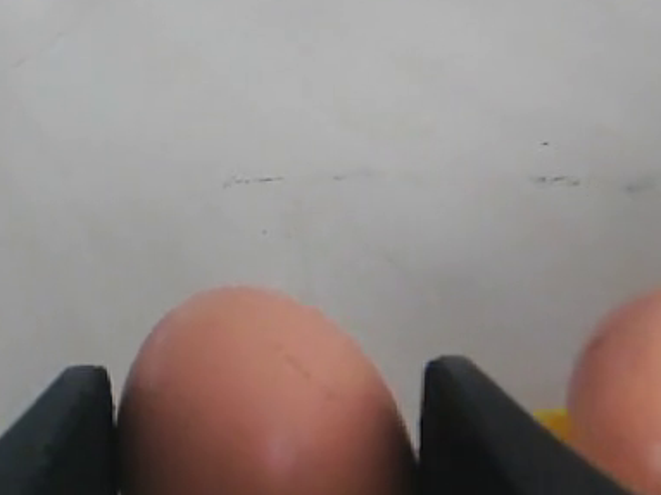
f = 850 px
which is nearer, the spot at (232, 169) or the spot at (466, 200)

the spot at (466, 200)

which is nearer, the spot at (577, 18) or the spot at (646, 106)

the spot at (646, 106)

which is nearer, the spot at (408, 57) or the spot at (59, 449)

the spot at (59, 449)

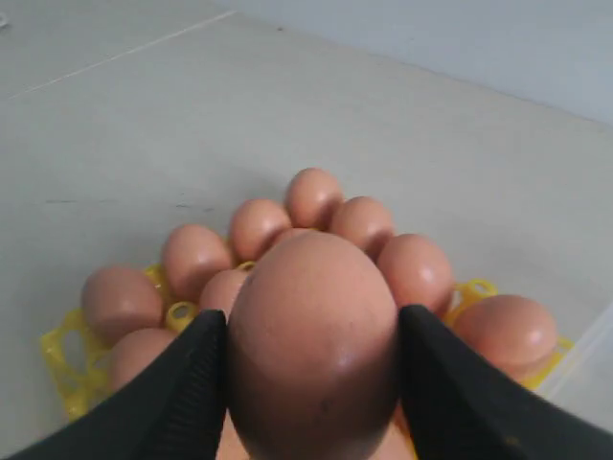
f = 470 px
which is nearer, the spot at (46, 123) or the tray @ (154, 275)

the tray @ (154, 275)

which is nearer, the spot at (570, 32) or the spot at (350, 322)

the spot at (350, 322)

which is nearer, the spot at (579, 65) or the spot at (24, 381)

the spot at (24, 381)

